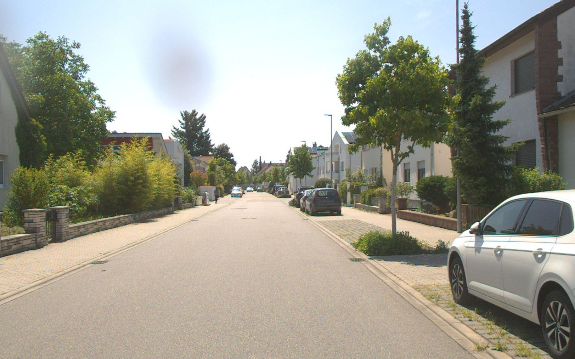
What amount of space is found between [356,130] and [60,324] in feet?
32.3

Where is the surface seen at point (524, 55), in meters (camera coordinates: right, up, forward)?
(8.61, 4.28, 20.84)

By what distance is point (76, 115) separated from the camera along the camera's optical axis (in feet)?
111

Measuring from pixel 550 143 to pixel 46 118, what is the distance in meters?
25.9

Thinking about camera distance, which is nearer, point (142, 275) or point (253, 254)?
point (142, 275)

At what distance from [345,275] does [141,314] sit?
13.2 feet

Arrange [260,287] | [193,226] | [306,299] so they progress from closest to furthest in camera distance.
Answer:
1. [306,299]
2. [260,287]
3. [193,226]

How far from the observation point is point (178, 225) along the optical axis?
24.6 m

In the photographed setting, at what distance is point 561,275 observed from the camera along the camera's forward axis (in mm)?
5043

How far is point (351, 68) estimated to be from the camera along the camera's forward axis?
1465 centimetres

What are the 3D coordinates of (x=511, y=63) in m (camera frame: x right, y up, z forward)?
(8.42, 4.19, 21.66)

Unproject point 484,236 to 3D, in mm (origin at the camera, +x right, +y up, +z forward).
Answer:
(2362, -651, 6842)

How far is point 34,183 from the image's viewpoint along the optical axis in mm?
21131

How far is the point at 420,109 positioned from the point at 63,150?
24849mm

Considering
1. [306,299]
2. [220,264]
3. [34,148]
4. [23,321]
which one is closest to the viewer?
[23,321]

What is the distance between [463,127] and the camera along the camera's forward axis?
54.5 ft

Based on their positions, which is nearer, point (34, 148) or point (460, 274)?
point (460, 274)

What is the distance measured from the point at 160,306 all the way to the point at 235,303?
97cm

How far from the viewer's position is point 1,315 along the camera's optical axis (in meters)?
7.11

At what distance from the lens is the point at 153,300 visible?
7.84 m

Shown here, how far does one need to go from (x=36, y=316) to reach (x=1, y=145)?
18.4m

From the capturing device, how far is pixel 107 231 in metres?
20.4

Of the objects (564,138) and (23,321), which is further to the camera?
(564,138)
